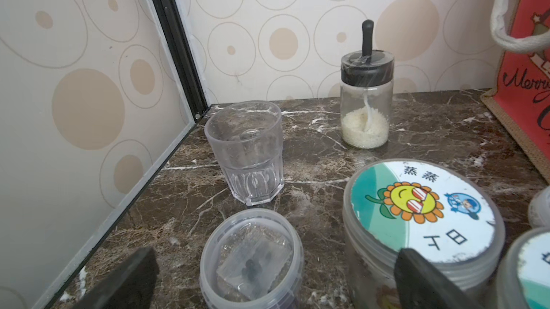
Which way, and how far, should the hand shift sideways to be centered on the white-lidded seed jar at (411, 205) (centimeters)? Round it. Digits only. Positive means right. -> 8
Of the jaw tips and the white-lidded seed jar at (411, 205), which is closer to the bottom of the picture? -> the jaw tips
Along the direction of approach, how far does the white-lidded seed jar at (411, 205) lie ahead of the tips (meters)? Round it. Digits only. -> 0.05
